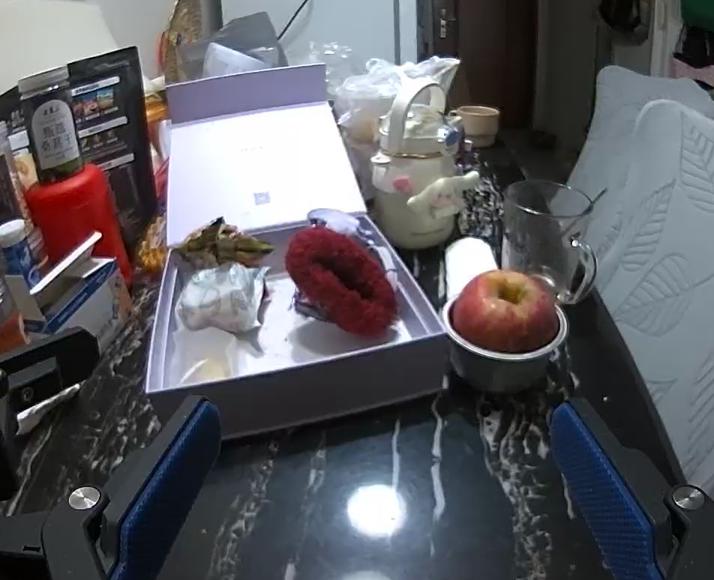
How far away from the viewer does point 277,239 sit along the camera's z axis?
0.49 metres

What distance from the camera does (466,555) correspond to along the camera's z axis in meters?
0.24

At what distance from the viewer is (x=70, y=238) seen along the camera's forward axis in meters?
0.42

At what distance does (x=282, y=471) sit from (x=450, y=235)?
0.38 metres

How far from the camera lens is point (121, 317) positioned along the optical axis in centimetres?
44.0

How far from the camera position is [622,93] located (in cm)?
82.1

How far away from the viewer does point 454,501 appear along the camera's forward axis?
272mm

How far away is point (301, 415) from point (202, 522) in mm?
109

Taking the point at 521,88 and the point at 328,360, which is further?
the point at 521,88

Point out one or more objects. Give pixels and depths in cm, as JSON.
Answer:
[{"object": "open lilac box", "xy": [292, 396], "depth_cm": 32.1}, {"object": "brown patterned scrunchie", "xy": [224, 243], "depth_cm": 41.7}, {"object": "cream kettle", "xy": [419, 179], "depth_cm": 48.3}, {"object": "red bottle", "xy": [78, 209], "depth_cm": 41.2}, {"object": "metal bowl", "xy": [500, 369], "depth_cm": 31.6}, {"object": "fluffy red scrunchie", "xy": [340, 280], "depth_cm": 38.8}]

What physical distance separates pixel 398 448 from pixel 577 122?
10.921ft

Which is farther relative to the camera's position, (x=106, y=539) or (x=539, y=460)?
(x=539, y=460)

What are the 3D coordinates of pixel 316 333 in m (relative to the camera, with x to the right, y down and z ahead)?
(-0.038, 0.040, 0.423)

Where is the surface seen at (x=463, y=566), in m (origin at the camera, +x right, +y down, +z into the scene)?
(0.060, 0.164, 0.232)

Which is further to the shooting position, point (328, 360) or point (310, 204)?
point (310, 204)

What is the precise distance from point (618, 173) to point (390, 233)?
0.56 meters

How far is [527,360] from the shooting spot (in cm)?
30.3

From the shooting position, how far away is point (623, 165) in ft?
2.54
